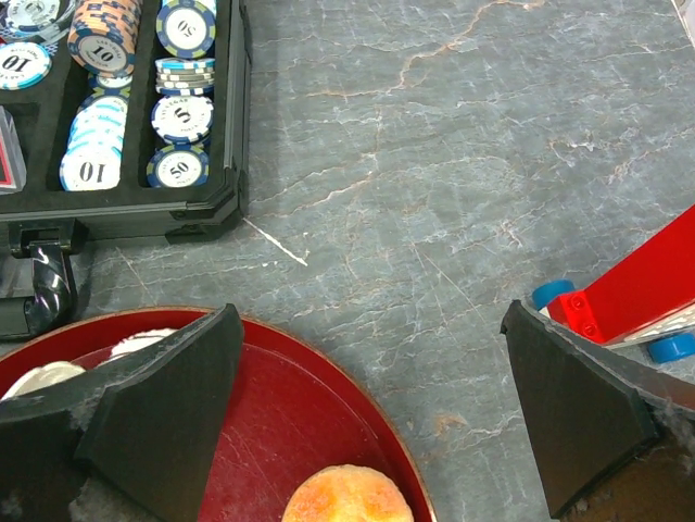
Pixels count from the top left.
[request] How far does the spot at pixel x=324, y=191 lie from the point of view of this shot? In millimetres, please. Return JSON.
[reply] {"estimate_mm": 344}
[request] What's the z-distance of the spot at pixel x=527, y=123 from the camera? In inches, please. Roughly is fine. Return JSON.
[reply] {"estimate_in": 15}
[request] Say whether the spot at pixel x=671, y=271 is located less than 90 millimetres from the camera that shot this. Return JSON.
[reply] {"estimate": false}
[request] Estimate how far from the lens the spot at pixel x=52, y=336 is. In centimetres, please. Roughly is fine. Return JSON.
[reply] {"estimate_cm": 27}
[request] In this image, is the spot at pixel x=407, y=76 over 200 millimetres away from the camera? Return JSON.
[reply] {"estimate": true}
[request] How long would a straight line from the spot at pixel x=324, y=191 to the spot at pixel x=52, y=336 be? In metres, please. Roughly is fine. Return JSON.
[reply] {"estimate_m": 0.19}
